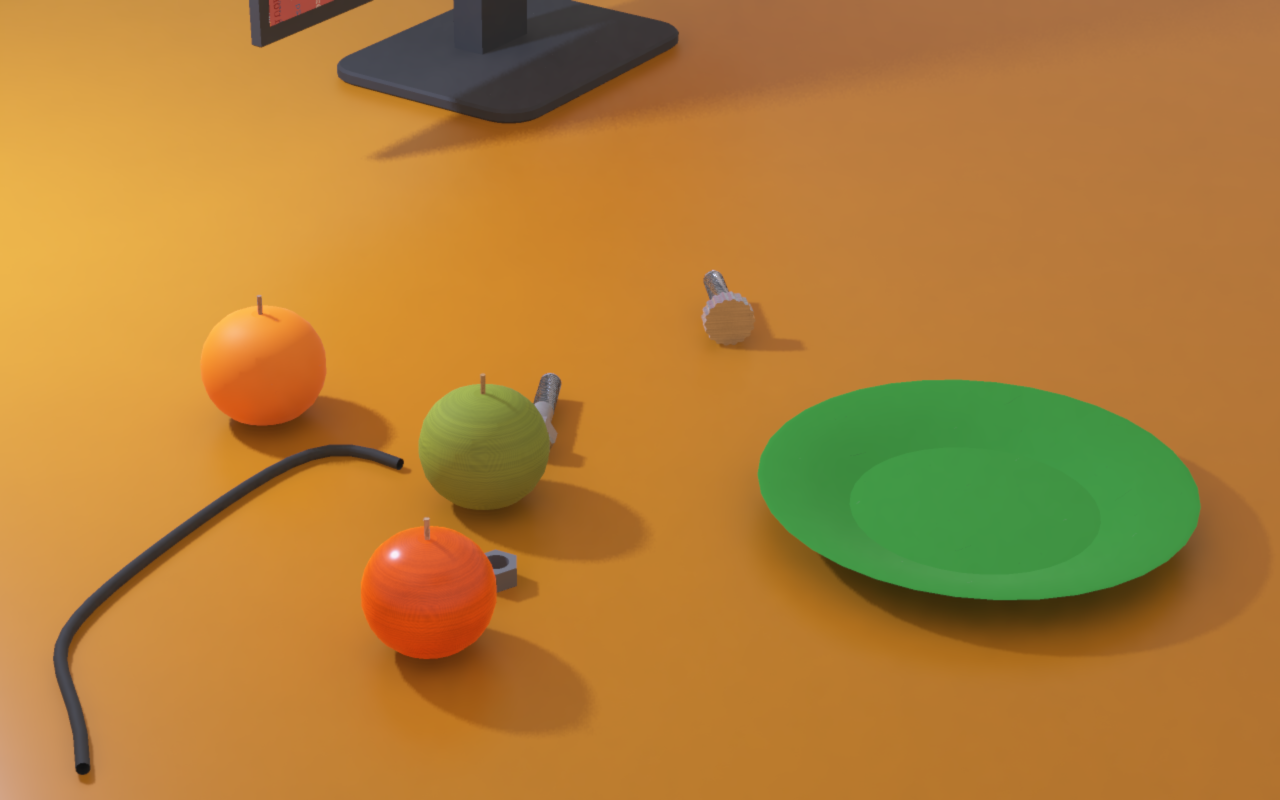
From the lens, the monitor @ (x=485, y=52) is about 1.7 metres away.
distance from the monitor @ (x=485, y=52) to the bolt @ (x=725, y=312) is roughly 0.5 metres
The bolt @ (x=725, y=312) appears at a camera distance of 1.3 metres.
